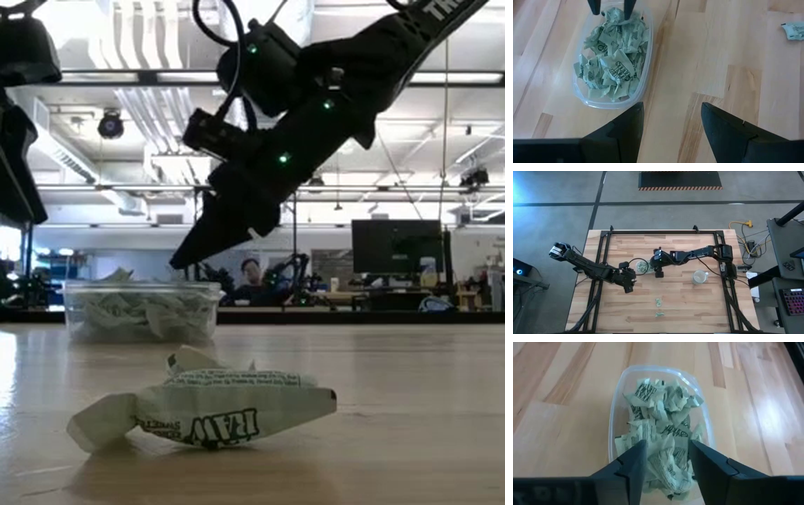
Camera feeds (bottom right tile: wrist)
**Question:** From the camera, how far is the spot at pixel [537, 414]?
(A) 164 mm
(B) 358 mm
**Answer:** (A)

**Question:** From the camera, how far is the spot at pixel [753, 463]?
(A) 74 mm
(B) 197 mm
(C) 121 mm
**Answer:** (B)

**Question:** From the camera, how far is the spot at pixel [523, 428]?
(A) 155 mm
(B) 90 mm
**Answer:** (A)

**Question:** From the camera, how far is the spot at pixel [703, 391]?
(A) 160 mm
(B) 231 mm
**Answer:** (B)

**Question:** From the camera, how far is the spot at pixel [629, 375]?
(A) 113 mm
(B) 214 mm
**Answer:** (B)

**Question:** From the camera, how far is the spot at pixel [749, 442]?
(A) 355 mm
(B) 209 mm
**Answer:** (B)

